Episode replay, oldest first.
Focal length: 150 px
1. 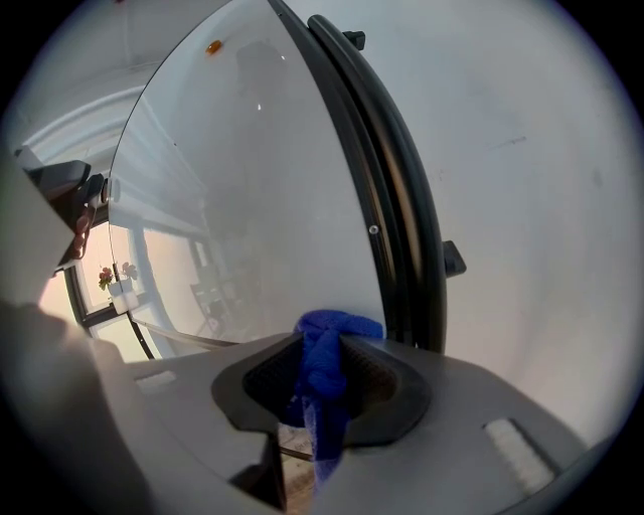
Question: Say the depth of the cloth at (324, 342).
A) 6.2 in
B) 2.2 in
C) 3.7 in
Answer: C

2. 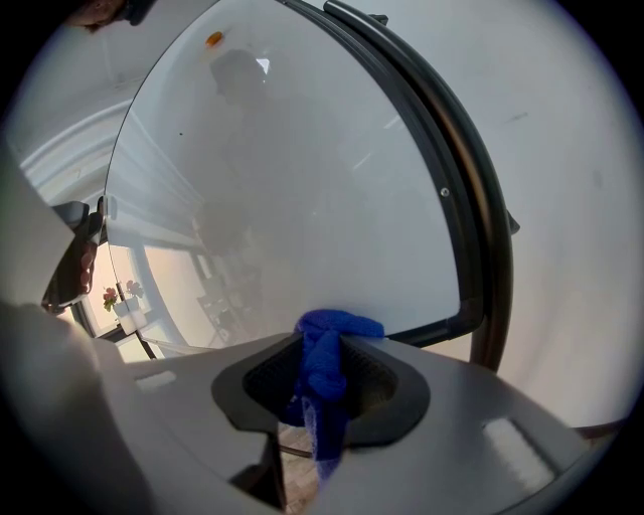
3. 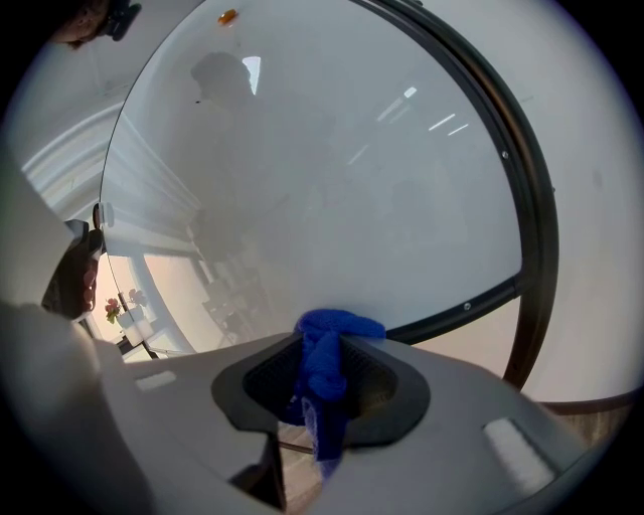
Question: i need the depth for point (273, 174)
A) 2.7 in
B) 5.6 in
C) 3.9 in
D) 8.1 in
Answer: C

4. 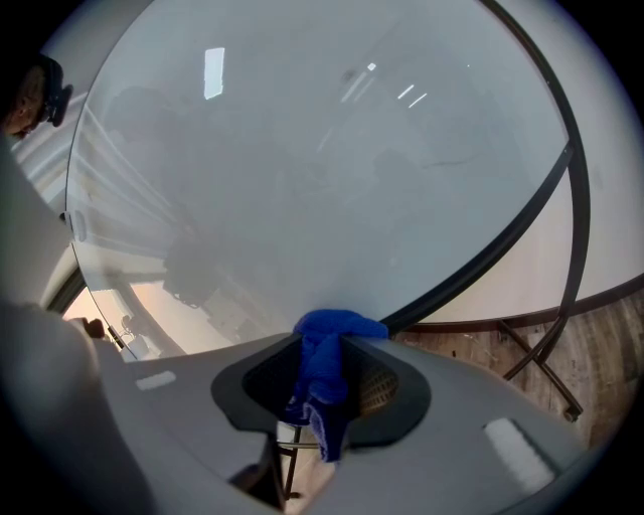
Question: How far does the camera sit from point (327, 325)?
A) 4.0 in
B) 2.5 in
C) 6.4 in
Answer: A

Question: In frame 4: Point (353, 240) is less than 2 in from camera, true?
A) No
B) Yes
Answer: A

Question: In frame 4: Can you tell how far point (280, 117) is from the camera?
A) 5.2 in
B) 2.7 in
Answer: B

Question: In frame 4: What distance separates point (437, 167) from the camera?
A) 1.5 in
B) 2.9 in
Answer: B

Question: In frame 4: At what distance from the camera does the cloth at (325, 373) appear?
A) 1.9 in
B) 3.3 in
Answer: B

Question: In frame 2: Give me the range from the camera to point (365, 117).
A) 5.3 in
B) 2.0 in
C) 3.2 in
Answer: C

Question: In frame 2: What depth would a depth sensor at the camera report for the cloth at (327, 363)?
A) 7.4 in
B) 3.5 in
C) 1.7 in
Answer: B

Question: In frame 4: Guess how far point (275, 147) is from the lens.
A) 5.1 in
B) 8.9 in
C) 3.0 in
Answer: C

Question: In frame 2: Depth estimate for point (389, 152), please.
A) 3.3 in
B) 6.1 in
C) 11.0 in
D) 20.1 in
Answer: A

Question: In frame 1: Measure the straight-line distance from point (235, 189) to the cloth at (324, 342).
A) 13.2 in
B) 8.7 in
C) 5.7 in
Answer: C

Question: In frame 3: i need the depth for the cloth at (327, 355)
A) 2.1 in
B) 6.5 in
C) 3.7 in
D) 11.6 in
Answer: C

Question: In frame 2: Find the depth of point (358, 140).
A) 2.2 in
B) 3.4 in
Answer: B

